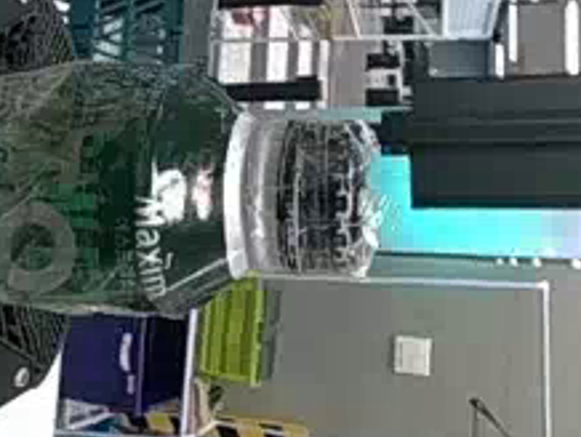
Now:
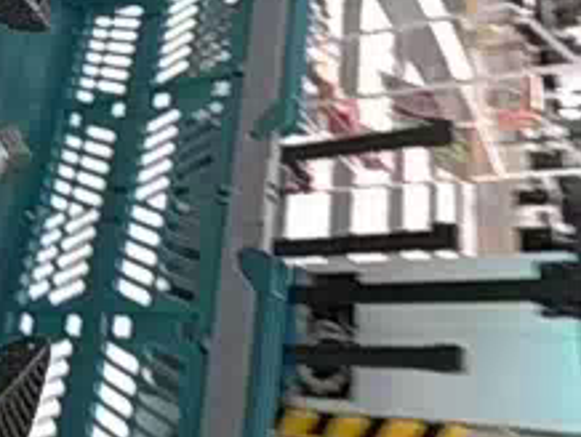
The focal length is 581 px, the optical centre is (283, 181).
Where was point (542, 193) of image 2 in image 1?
[390, 57]
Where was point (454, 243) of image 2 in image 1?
[316, 94]
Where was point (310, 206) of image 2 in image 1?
hidden
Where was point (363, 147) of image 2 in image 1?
[239, 1]
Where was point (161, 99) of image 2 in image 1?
out of view
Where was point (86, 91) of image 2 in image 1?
out of view
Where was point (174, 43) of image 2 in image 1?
out of view
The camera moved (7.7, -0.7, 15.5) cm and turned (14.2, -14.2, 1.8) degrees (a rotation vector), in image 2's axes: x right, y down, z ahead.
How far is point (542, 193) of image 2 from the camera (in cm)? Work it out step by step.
In image 1: (390, 57)
Lens distortion: small
Corrected for the turn = (390, 57) rotated by (-14.2, 14.2, -1.8) degrees = (544, 194)
Shift in x = 544 - 542 = 2 px, too small to triangulate
Estimated depth ≈ 768.8 cm
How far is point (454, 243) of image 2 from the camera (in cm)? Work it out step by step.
In image 1: (316, 94)
Lens distortion: small
Corrected for the turn = (316, 94) rotated by (-14.2, 14.2, -1.8) degrees = (465, 236)
Shift in x = 465 - 454 = 11 px
Pixels from centre = 465 - 283 = 182 px
Depth = (focal length · move right - pixels from centre · move ahead) / shift = (581 · 7.7 - 182 · 15.5) / 11 = (4473.7 - 2821) / 11 = 1652.7 / 11 = 150.2 cm
